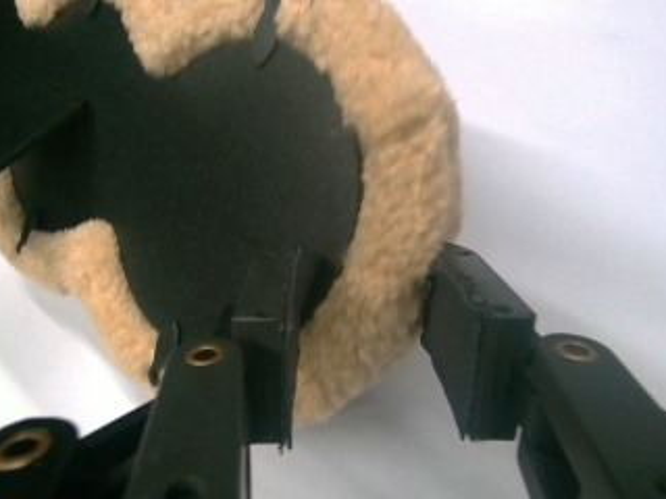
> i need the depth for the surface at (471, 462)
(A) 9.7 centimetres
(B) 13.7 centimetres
(B) 13.7 centimetres
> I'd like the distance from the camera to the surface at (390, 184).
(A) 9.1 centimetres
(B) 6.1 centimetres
(A) 9.1 centimetres
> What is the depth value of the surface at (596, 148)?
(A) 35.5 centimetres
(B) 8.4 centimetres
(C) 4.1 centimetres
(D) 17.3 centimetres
(D) 17.3 centimetres
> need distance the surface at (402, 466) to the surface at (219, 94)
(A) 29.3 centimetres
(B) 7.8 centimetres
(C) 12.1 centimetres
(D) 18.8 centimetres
(C) 12.1 centimetres
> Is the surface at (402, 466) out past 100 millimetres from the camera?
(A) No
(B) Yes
(B) Yes
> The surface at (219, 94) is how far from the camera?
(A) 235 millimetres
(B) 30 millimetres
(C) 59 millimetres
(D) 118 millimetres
(D) 118 millimetres
